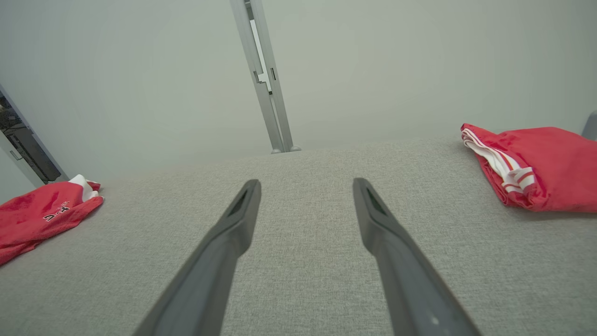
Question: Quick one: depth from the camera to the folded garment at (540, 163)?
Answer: approx. 25.5 cm

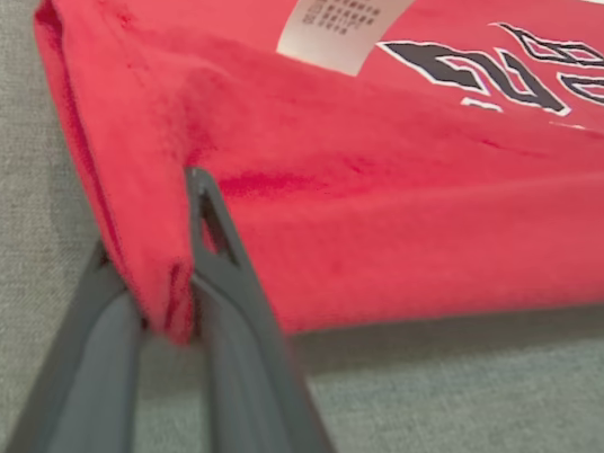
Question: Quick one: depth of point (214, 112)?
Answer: approx. 14.4 cm

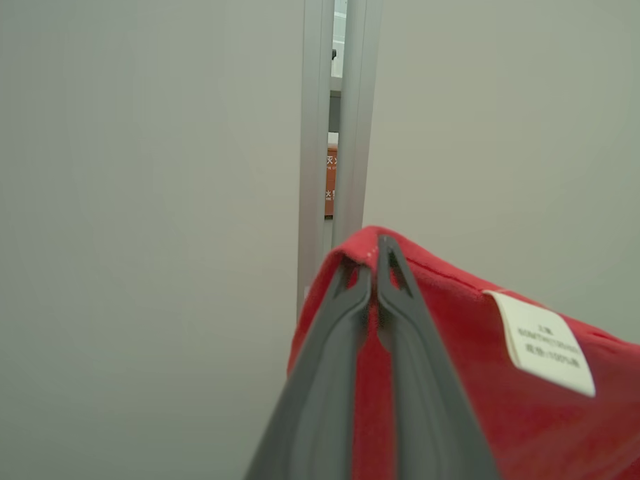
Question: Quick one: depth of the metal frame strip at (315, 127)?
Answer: approx. 38.5 cm

